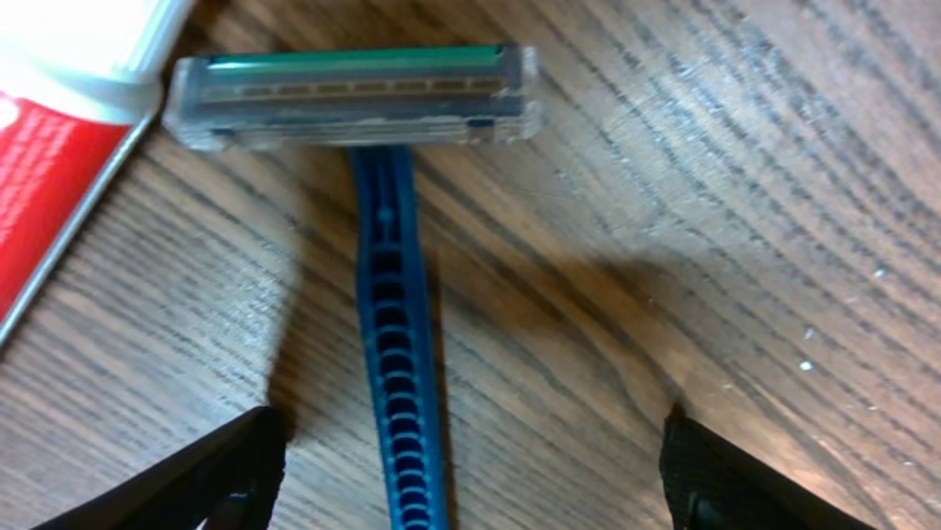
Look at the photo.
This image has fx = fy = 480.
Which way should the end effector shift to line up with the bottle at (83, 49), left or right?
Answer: It's left for the bottle at (83, 49).
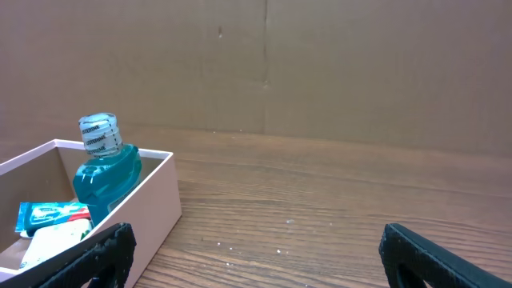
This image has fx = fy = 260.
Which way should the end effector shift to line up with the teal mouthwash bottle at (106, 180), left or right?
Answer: It's left for the teal mouthwash bottle at (106, 180).
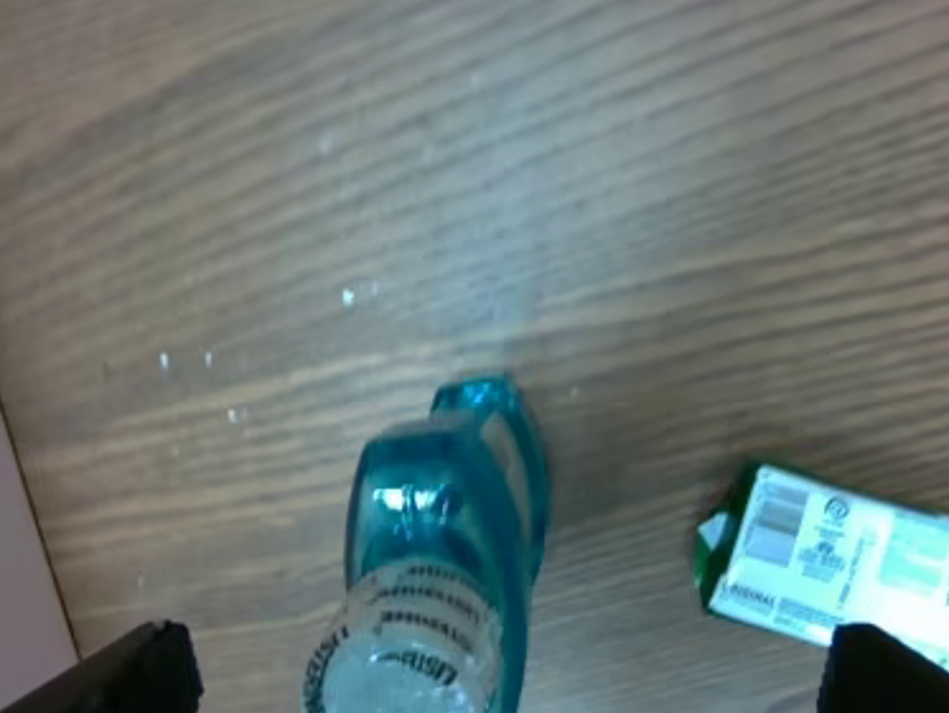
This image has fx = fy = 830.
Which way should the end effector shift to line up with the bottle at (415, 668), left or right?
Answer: It's left for the bottle at (415, 668).
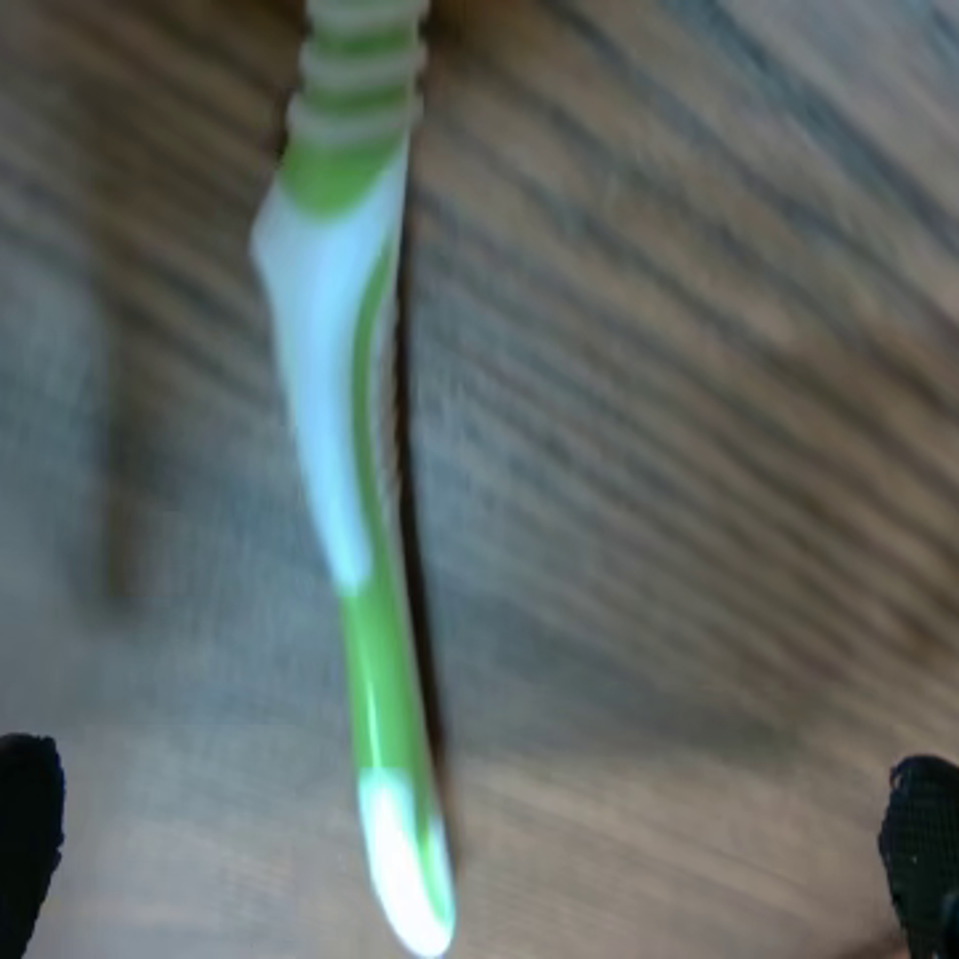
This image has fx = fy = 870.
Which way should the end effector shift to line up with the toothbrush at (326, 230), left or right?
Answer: It's left for the toothbrush at (326, 230).
